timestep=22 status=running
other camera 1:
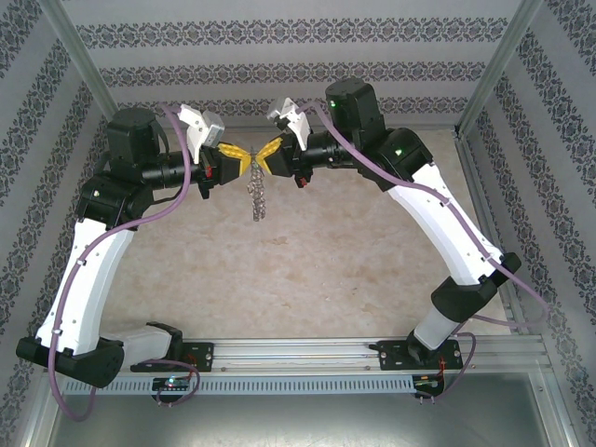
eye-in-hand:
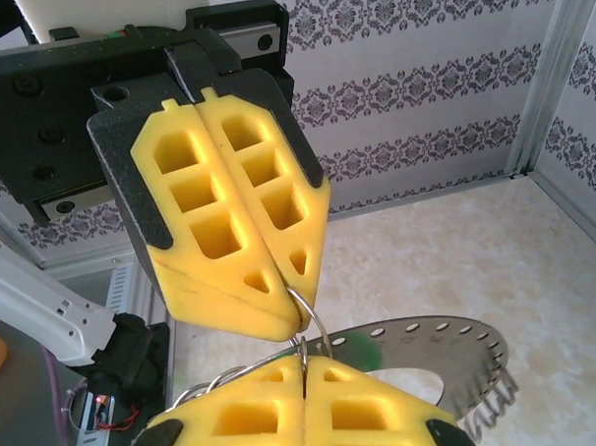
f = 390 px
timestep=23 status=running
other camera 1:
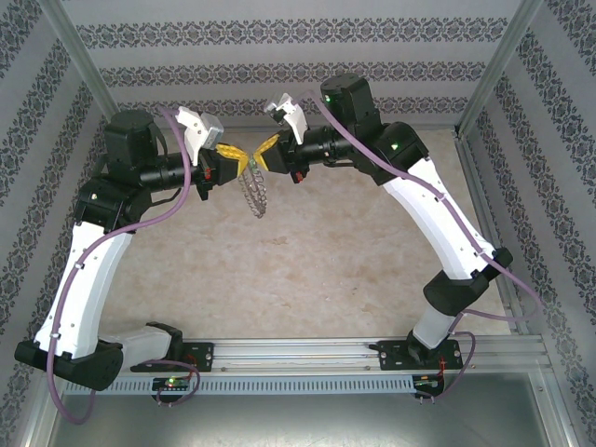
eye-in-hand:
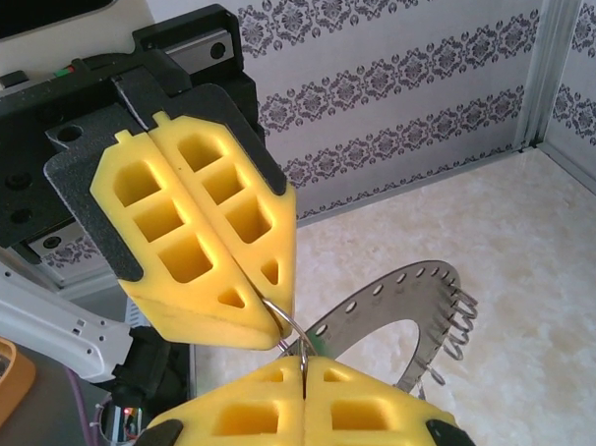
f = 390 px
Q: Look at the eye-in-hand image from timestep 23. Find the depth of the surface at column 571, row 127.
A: 69.3 cm
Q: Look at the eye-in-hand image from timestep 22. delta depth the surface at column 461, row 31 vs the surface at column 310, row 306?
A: 51.7 cm
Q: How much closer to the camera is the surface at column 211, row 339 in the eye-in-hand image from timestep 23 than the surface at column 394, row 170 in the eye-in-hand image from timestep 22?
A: 68.0 cm
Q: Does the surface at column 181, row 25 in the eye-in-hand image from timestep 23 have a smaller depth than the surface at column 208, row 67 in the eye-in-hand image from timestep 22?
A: No
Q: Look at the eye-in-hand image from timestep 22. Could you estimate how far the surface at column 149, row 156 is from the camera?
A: 9.3 cm
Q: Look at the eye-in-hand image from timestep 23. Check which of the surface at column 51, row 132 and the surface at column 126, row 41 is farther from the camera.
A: The surface at column 126, row 41
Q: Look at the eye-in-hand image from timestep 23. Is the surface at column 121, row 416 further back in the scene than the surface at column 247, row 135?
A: Yes
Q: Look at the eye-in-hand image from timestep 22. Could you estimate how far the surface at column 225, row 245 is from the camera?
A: 10.1 cm
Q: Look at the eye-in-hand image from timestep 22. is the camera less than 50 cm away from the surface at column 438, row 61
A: No
